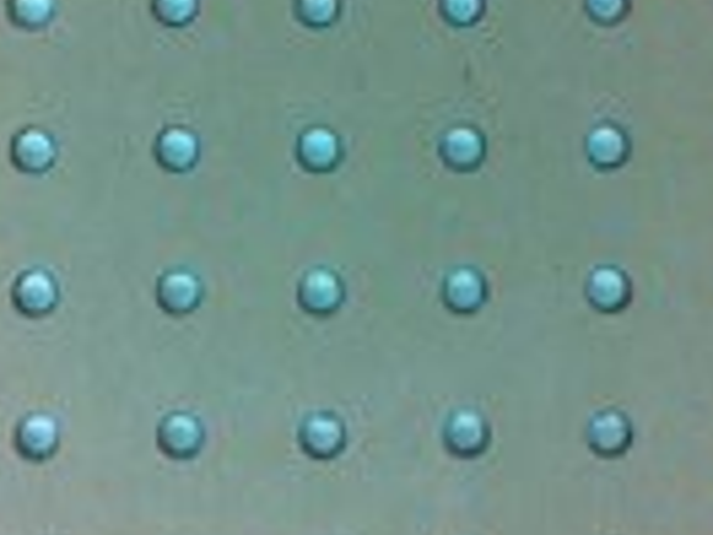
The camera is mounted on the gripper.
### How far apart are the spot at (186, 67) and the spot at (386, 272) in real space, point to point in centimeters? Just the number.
5.0

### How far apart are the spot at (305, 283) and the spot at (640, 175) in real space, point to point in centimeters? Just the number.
6.2

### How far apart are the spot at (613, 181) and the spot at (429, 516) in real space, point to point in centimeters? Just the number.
6.7

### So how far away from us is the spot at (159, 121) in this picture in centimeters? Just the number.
28.8

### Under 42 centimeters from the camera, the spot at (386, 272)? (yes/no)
Yes

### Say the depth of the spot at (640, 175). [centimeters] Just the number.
28.9

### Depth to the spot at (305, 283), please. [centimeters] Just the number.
29.2

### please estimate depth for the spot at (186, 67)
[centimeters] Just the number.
28.7

